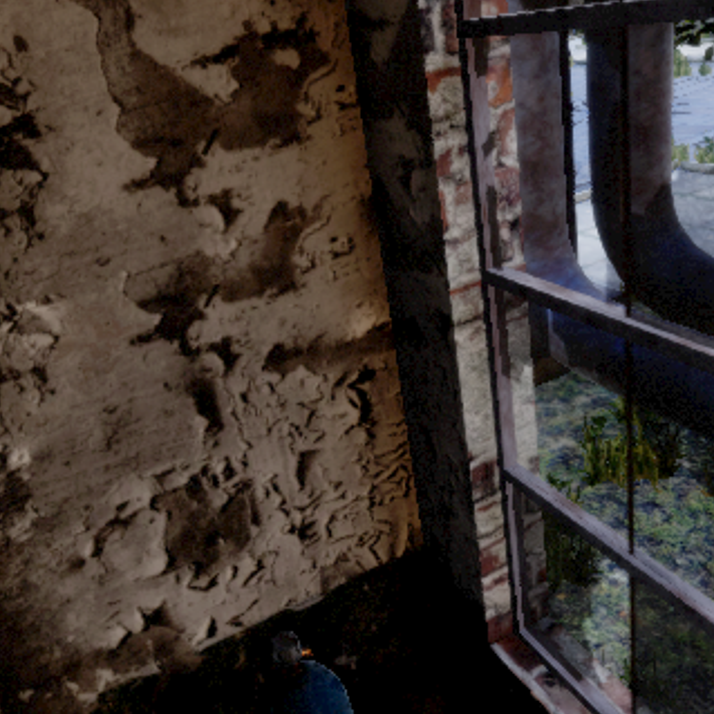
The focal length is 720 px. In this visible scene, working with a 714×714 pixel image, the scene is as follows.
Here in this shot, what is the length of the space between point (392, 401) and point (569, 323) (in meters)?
2.73

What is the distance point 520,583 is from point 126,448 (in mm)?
1618

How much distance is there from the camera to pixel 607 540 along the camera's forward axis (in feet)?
7.76

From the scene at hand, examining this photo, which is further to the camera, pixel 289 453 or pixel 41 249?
pixel 289 453

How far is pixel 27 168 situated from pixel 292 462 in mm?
1484

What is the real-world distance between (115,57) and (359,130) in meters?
0.88

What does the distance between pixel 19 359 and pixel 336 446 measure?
1.29 m

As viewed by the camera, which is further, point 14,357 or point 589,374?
point 589,374

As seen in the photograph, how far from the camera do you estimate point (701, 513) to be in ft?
17.3

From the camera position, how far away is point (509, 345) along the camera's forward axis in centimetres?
259

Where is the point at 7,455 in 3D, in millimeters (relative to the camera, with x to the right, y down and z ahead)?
(-1178, 329, 2305)

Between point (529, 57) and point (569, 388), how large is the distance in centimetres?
311

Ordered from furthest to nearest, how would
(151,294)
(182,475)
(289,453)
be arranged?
1. (289,453)
2. (182,475)
3. (151,294)

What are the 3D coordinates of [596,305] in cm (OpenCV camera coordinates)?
(63, -15, 204)

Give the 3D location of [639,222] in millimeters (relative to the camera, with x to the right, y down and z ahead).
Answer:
(2159, -1076, 5878)

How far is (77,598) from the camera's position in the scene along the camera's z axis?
8.60ft

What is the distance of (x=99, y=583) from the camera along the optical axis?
8.67 feet

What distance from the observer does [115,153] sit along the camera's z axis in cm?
213

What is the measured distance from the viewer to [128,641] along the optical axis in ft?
9.17

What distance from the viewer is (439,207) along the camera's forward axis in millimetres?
2259

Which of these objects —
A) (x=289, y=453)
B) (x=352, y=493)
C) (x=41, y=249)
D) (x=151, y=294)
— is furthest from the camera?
(x=352, y=493)

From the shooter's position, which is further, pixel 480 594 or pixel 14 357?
pixel 480 594

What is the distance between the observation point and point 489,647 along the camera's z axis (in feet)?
10.2
